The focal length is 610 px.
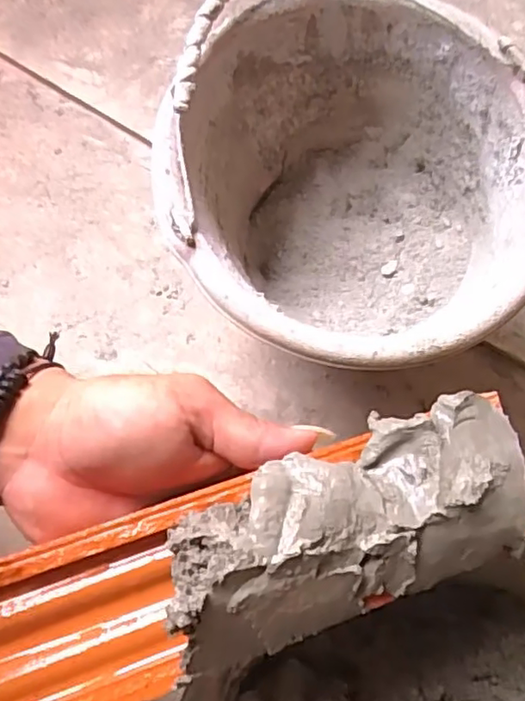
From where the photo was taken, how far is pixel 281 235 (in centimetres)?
51.1

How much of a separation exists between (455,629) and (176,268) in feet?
1.137

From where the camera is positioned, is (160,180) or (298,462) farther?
(160,180)

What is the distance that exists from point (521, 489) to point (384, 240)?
28.5 centimetres

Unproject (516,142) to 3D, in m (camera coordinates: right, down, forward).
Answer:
(0.160, -0.130, 0.372)

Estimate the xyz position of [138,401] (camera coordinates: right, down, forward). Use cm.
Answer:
(-4.6, 1.9, 23.4)

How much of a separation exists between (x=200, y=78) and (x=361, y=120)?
147 millimetres

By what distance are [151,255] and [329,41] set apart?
0.229 metres

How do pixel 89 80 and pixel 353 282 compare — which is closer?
pixel 353 282

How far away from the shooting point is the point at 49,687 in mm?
222

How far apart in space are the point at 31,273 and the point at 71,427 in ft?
1.125

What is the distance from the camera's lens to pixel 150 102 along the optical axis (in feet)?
1.927

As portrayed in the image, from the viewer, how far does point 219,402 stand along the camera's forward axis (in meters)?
0.246

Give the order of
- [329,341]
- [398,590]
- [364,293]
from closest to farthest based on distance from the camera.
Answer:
[398,590] → [329,341] → [364,293]

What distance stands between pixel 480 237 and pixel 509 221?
0.042 meters

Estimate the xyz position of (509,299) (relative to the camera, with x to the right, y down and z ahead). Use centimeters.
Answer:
(13.5, -2.8, 32.9)

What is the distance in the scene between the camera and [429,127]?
0.450 m

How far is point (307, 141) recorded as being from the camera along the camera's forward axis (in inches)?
19.50

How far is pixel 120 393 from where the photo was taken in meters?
0.236

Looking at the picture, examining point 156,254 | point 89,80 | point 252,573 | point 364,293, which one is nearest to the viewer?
point 252,573

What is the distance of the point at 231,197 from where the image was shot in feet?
1.505

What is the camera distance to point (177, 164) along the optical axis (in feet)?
1.199
